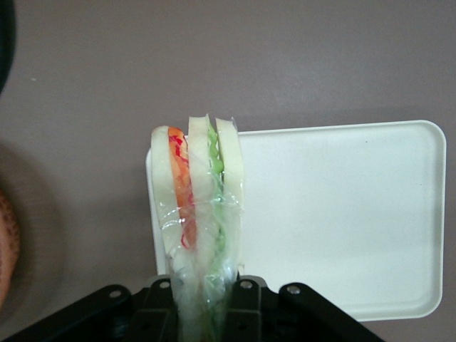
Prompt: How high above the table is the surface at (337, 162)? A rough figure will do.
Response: About 0 millimeters

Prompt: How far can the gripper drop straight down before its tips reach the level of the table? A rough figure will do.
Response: About 201 millimeters

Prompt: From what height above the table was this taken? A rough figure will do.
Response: About 358 millimeters

